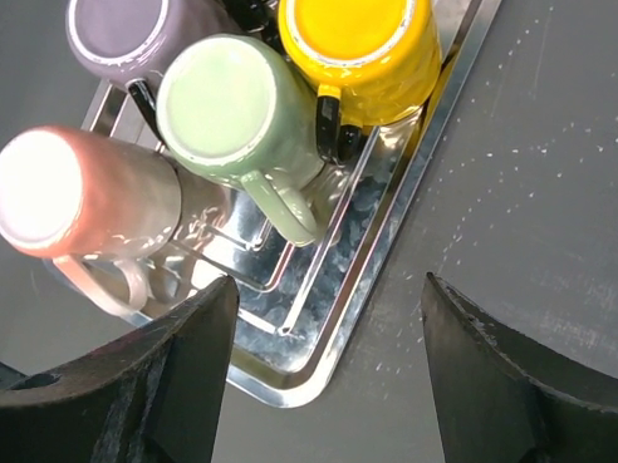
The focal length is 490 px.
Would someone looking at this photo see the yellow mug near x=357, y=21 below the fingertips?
nope
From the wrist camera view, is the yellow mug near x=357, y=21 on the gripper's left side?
nope
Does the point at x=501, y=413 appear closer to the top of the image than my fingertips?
nope
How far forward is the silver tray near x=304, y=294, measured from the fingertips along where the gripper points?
10.0 cm
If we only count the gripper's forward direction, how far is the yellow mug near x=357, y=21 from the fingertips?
16.5 cm
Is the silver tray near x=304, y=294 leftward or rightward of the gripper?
left
